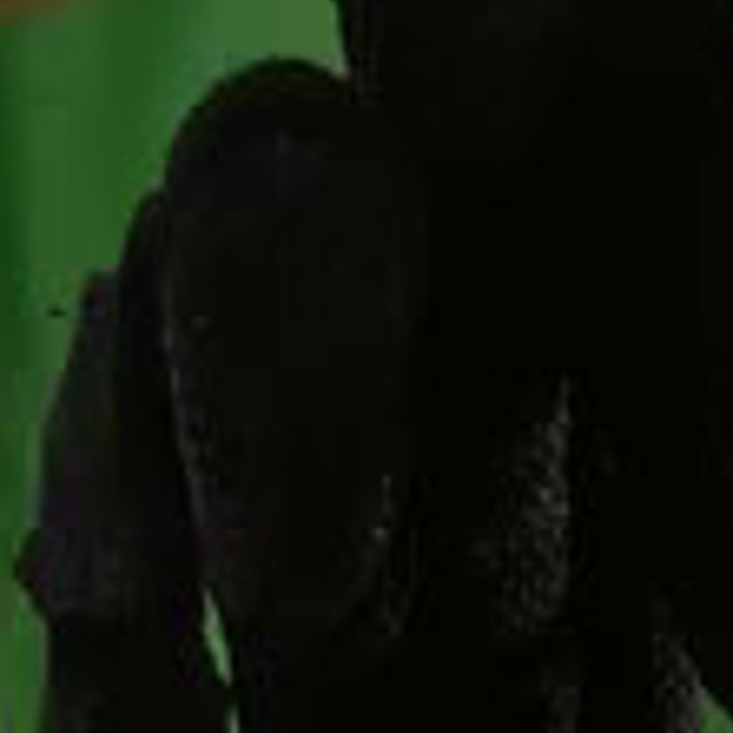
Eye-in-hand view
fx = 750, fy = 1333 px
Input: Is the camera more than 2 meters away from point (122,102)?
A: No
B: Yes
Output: A
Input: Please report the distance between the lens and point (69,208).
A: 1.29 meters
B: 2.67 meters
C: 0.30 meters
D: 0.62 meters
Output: A
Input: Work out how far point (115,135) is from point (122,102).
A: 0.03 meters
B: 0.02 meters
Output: A
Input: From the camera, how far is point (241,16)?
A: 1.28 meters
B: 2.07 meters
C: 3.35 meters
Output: A
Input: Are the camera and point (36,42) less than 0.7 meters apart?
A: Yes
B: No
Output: B
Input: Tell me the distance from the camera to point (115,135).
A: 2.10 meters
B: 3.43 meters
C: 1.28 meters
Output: C
